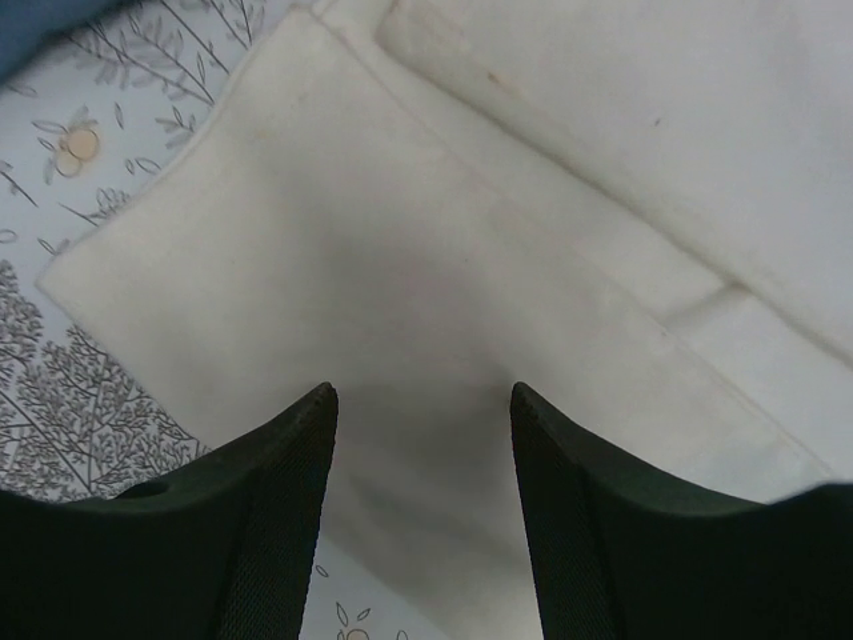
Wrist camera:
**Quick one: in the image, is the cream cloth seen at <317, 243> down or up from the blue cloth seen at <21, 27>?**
down

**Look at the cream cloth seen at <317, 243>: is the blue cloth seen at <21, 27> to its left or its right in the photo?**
left

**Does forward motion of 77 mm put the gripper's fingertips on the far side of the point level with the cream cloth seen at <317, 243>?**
yes

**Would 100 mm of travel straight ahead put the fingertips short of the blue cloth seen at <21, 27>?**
no

